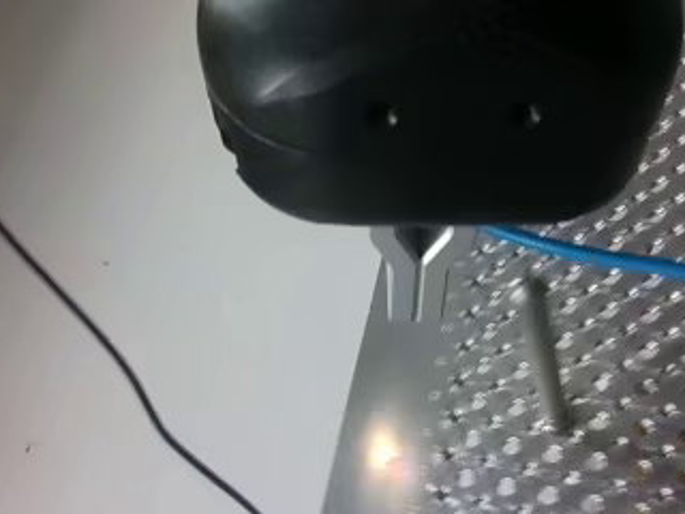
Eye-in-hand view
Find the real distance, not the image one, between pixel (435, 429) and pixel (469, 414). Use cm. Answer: Looks like 2.0 centimetres.
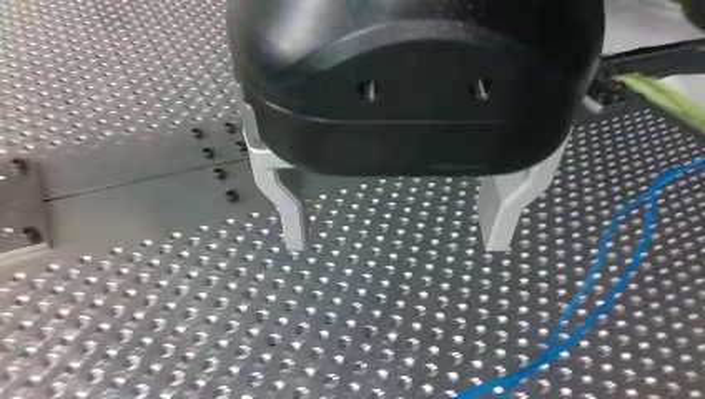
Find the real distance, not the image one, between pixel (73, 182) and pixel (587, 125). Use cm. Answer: Looks like 51.5 centimetres.
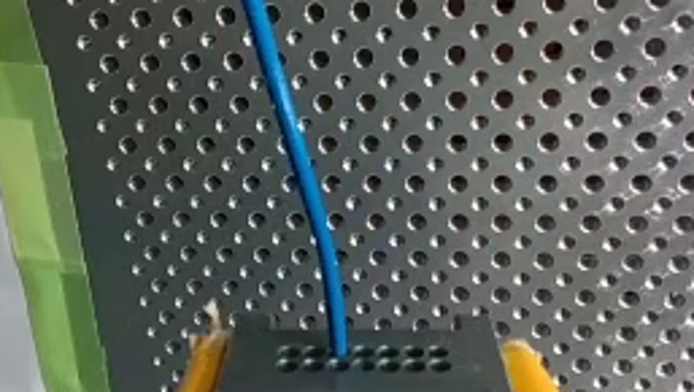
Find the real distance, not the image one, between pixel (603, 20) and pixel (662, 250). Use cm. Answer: Looks like 11.2 centimetres.
